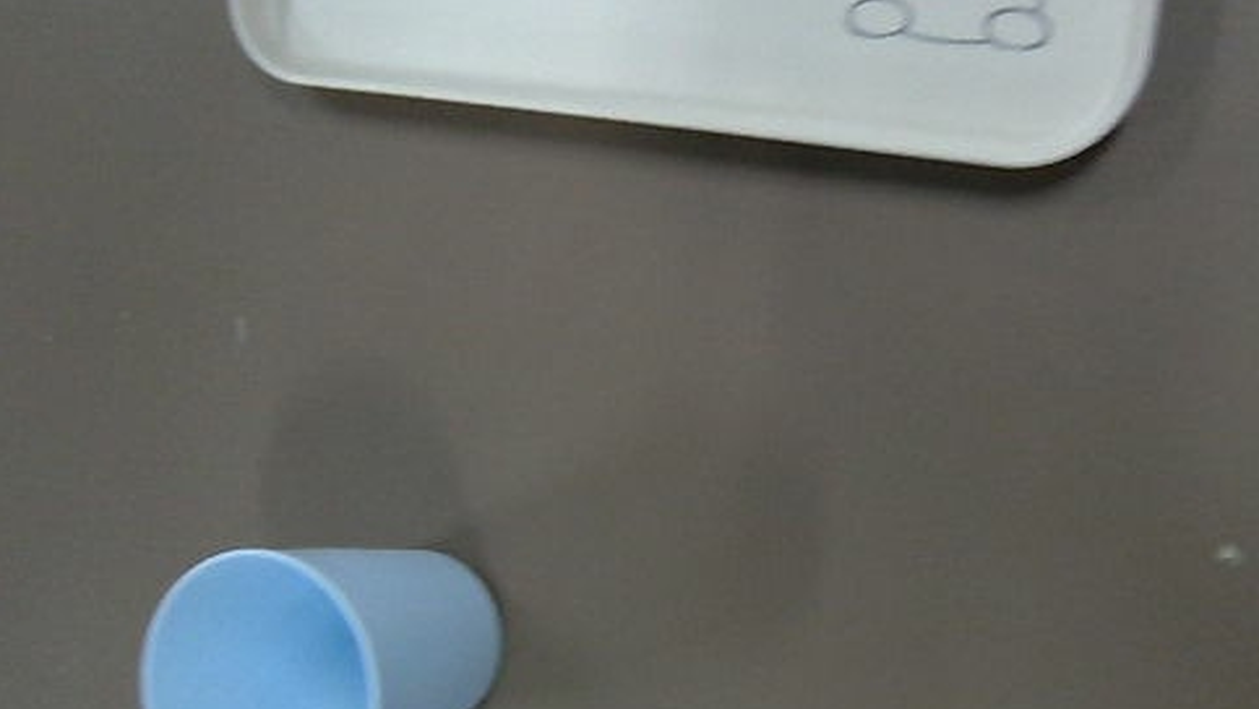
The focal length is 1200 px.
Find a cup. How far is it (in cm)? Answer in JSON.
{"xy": [298, 671], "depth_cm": 37.9}
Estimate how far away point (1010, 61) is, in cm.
34.7
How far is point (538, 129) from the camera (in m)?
0.394
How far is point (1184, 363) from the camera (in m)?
0.334
